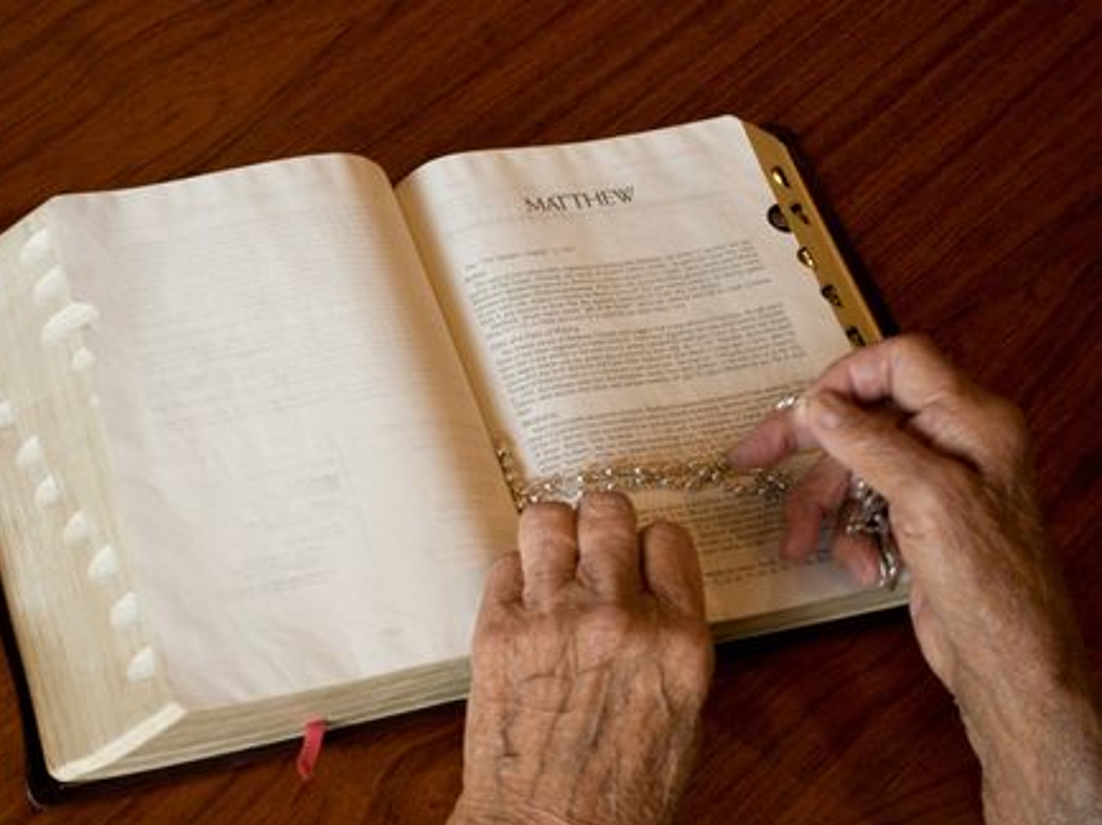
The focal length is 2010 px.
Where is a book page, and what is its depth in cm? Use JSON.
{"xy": [283, 426], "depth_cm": 76.8}
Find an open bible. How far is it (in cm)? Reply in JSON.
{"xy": [367, 416], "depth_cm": 76.9}
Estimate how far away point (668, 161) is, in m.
0.880
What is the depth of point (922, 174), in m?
0.917
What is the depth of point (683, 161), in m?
0.881
